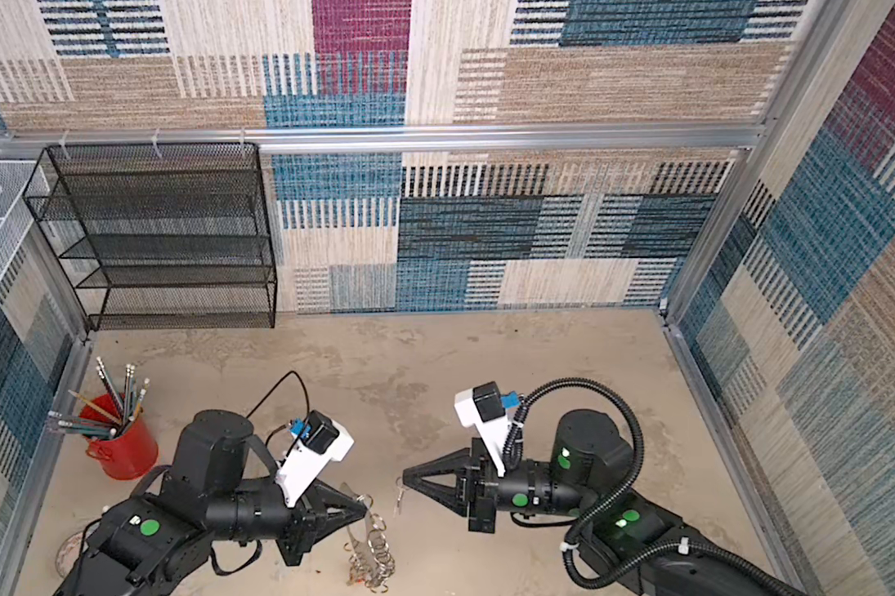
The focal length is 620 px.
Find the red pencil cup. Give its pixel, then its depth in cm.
(123, 440), 91.9 cm
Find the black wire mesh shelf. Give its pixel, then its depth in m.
(179, 235), 1.115 m
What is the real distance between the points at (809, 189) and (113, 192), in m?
1.07
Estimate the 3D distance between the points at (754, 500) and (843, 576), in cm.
18.8
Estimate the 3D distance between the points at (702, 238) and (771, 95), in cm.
25.1
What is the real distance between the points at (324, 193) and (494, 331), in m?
0.42
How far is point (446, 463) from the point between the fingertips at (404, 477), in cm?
5.2
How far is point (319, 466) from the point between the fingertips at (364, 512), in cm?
10.6
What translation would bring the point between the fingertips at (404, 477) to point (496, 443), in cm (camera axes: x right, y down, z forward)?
9.3, -4.2, -4.5
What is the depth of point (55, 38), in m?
0.84
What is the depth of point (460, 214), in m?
1.10
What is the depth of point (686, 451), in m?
1.03
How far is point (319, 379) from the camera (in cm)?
113.2
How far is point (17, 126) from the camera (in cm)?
94.6
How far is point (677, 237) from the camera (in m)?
1.14
